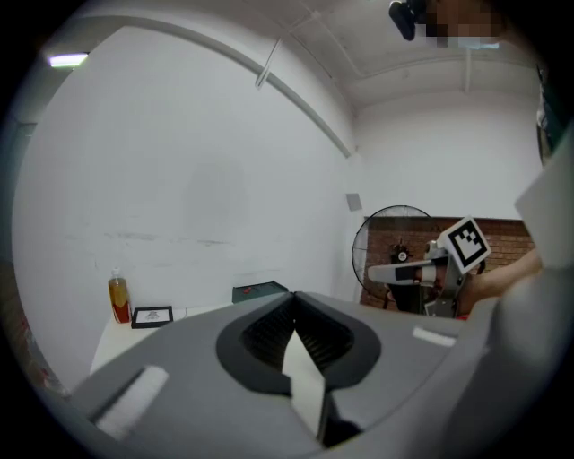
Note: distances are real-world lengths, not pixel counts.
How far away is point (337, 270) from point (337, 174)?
951 mm

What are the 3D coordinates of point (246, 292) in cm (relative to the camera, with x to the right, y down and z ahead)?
(-18.9, 28.7, 56.0)

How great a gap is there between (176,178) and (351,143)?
1.704 m

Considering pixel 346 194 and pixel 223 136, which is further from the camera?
pixel 346 194

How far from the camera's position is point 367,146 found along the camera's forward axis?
4.476 ft

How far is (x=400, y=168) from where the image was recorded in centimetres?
111.8

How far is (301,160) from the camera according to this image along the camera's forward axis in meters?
0.857

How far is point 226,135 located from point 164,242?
51.1 centimetres

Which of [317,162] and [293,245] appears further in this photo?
[317,162]

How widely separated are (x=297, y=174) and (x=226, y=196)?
1.587ft

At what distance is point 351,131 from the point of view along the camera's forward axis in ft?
4.551

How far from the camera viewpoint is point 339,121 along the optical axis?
1.153m

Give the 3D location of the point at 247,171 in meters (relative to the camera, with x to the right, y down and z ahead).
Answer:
(-0.194, -0.271, 0.595)

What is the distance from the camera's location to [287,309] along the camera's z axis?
3.72 inches

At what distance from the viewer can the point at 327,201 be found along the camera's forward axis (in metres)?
1.092

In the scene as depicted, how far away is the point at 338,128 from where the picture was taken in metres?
1.125

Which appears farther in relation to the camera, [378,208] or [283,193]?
[378,208]

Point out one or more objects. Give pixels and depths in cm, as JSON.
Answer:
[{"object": "box", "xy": [260, 291], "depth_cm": 59.9}]
